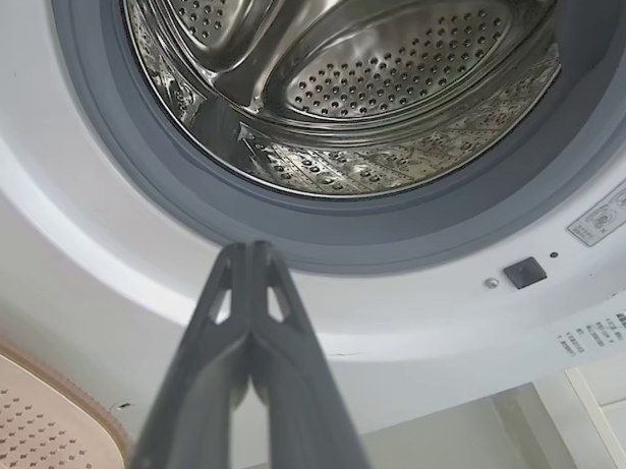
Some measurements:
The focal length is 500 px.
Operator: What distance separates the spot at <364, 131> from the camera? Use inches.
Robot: 28.5 inches, roughly.
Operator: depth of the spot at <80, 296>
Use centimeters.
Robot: About 39.9 centimeters.
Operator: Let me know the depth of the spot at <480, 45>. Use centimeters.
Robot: The depth is 66.8 centimeters.
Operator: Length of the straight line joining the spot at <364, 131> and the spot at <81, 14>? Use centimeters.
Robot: Approximately 49.1 centimeters.
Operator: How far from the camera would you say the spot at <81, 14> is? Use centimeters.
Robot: It's roughly 27.9 centimeters from the lens.
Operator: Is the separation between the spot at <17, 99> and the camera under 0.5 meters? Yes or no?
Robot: Yes
